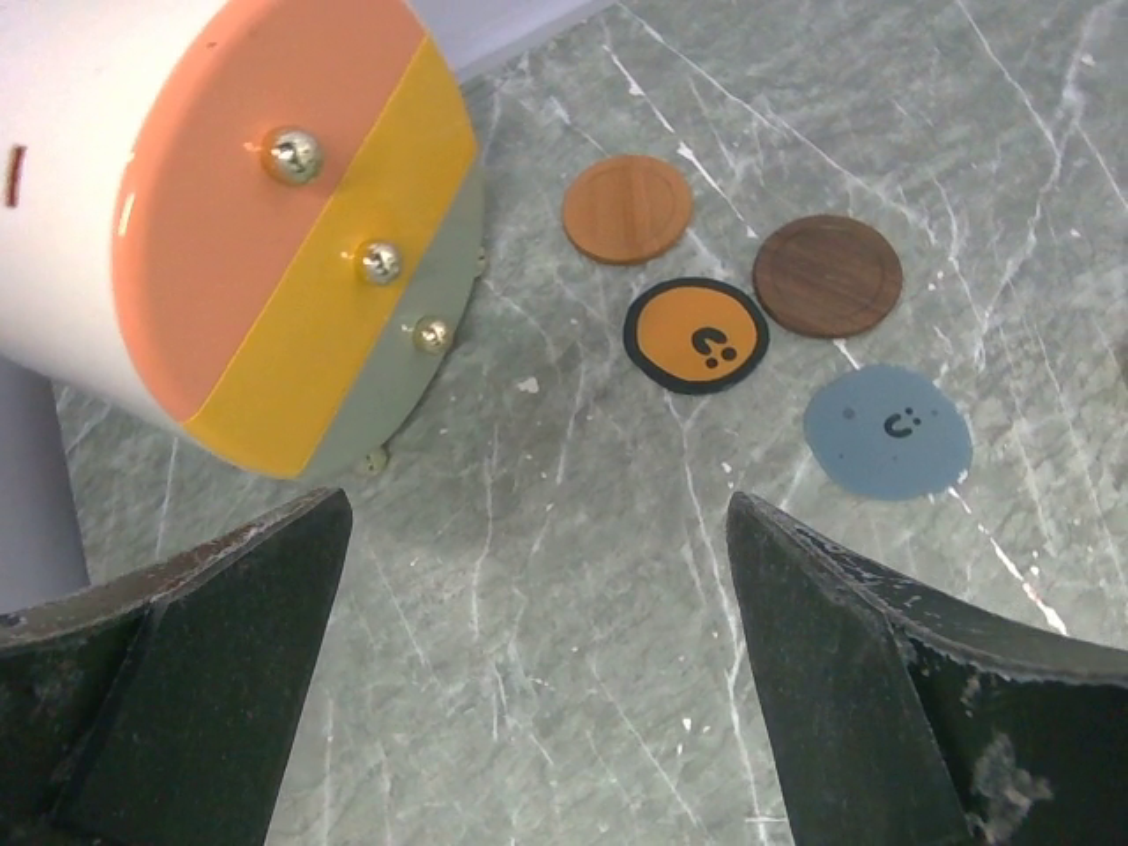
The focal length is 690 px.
Q: Ignore everything else; how wide is the slate blue coaster at <887, 436> in inches? Digits only.
A: 3.3
Q: will need to grip the brown coaster at <829, 281>, how wide is it
(in inches) Digits only.
A: 3.5
Q: Looking at this photo, what's the depth of the slate blue coaster at <887, 436> in inches? Digits only.
A: 15.7
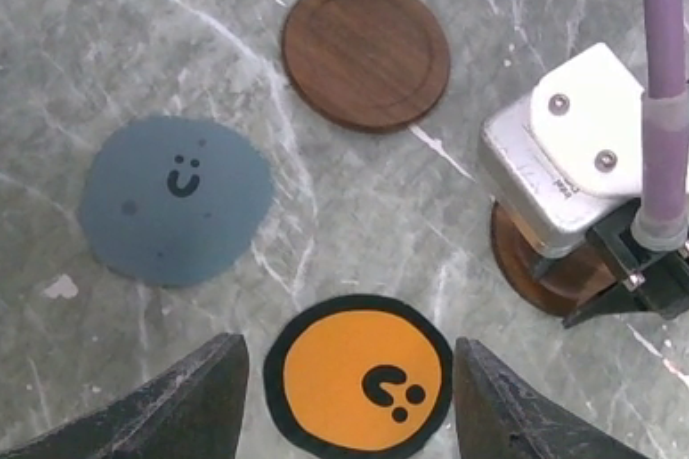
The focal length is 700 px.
Q: Looking at this photo, what's the depth of the dark brown coaster at <581, 276> in inches? Digits only.
A: 13.6
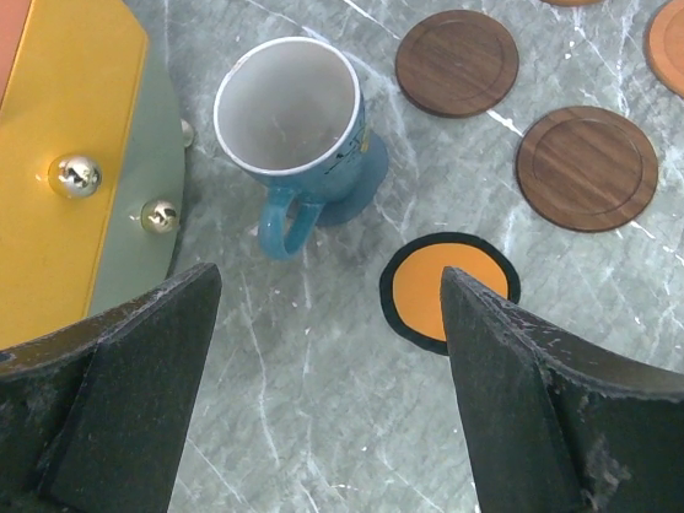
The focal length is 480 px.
Q: Looking at this photo, what's the depth of the black-rimmed orange coaster at <410, 285> in inches? Digits only.
A: 12.9
